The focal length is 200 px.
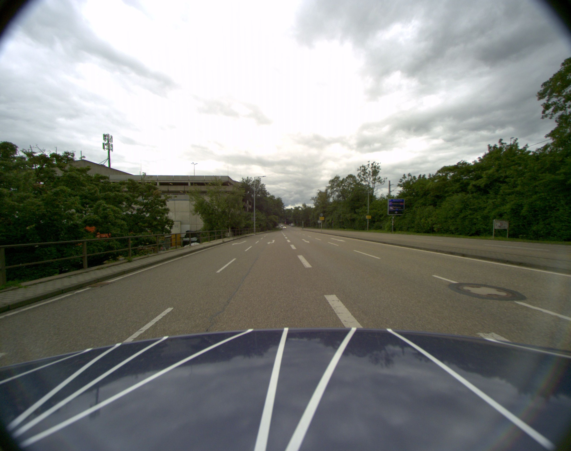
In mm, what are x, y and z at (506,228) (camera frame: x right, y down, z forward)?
(17238, 86, 15708)

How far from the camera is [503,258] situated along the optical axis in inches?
305

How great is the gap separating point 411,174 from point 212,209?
2915 cm

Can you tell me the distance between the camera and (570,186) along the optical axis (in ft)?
39.4

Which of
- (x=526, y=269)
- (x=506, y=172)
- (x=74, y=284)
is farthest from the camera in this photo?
(x=506, y=172)

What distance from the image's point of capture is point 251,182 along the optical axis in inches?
2480

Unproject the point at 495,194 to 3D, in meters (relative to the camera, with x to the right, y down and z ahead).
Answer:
(18.71, -2.95, 17.93)

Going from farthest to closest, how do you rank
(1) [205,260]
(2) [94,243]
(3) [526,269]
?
(1) [205,260], (2) [94,243], (3) [526,269]

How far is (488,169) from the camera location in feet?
69.6

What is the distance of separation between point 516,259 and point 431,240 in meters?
9.52

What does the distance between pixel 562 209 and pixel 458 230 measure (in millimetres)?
7685

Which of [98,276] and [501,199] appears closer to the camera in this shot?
[98,276]

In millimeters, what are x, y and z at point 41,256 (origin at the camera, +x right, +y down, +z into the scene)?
(-7860, 932, 6425)

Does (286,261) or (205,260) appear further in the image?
(205,260)

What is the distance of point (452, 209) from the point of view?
66.3 ft

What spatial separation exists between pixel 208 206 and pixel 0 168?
65.3 feet

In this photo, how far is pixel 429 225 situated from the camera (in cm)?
2417

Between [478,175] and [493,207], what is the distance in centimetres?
624

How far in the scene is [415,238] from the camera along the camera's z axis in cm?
1840

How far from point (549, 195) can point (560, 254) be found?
681 cm

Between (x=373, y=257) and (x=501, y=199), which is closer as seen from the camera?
(x=373, y=257)

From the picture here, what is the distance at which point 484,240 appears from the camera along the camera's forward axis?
15.5 meters

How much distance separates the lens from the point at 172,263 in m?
9.86
